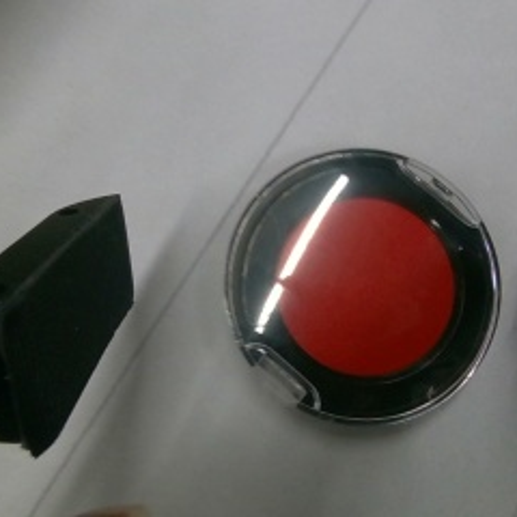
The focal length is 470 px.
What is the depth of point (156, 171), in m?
0.12
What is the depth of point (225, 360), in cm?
10.9
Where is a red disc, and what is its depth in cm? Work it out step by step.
Location: (367, 300)
Endpoints: (328, 212), (405, 366)
Size in the image = √((405 - 328)² + (366 - 212)²) = 172 px
True size ≈ 3.9 cm
Distance = focal length × true size / size in the image = 470 × 3.9 / 172 = 10.7 cm
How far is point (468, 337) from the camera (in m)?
0.11
